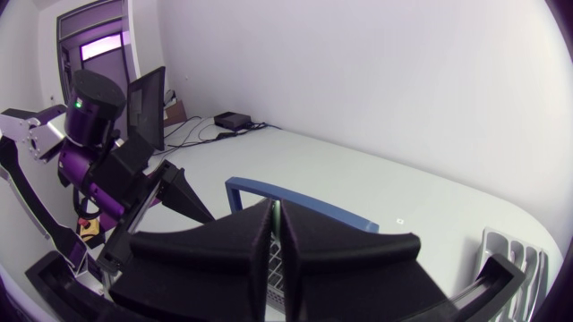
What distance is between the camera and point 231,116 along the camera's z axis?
3.767ft

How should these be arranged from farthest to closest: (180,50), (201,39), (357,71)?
(180,50) > (201,39) > (357,71)

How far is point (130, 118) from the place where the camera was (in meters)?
1.060

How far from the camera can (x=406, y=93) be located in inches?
20.69

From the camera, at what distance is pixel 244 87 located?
1108 mm

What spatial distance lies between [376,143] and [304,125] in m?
0.337

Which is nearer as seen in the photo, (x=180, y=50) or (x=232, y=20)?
(x=232, y=20)

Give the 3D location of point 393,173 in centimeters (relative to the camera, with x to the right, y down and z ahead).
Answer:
(36.7, 7.2, 57.4)

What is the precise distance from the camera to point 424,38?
15.92 inches

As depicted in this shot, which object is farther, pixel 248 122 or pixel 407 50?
pixel 248 122

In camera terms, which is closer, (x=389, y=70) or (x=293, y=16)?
(x=389, y=70)

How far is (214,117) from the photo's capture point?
1189 millimetres

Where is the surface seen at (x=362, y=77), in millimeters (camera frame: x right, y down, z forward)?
(283, -248, 617)

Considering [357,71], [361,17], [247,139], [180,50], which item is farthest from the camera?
[180,50]

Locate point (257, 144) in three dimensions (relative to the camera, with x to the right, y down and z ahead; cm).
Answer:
(-9.2, -2.7, 89.2)

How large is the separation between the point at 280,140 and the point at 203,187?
15.82 inches

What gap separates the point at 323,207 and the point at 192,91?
1834mm

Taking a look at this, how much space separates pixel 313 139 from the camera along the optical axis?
34.01 inches

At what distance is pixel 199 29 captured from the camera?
123.2 cm

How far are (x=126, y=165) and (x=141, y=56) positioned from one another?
2.833m

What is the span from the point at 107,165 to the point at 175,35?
81.10 inches

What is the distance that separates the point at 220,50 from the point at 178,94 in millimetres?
1184

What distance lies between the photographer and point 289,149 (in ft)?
2.661
